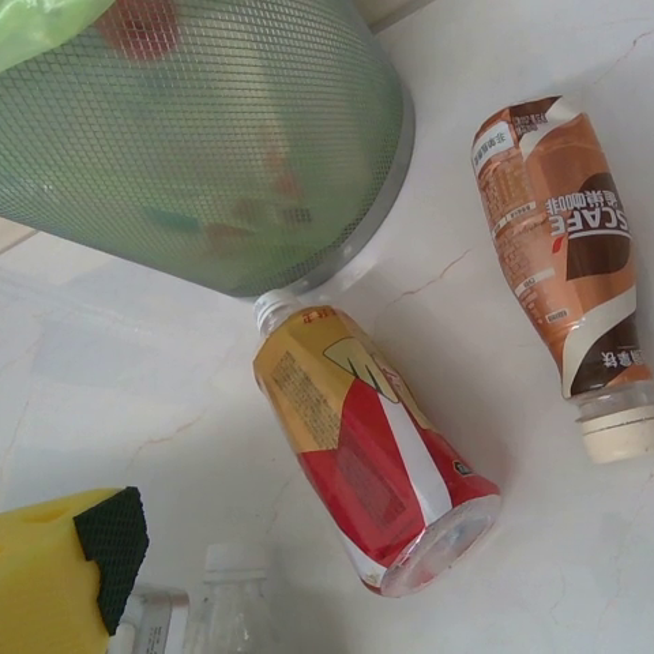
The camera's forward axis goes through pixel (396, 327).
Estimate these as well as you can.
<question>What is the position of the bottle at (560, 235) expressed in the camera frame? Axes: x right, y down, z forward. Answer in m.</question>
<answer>(0.068, -0.038, 0.223)</answer>
